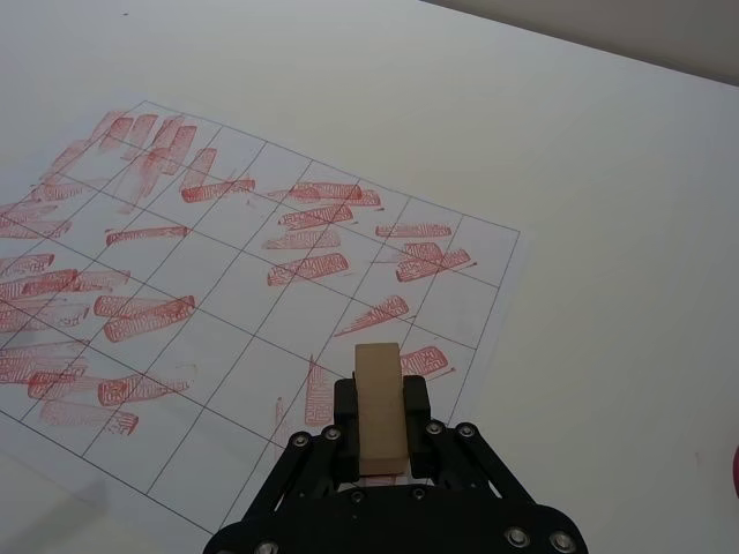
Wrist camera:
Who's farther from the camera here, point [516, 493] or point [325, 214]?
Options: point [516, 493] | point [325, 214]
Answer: point [325, 214]
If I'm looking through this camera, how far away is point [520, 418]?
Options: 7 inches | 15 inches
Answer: 7 inches
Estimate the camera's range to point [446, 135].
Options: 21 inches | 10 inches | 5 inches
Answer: 10 inches
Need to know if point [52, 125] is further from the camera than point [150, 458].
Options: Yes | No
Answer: Yes
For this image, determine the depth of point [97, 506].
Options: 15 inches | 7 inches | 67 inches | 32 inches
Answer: 7 inches
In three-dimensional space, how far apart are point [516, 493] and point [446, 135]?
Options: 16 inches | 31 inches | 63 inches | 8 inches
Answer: 8 inches
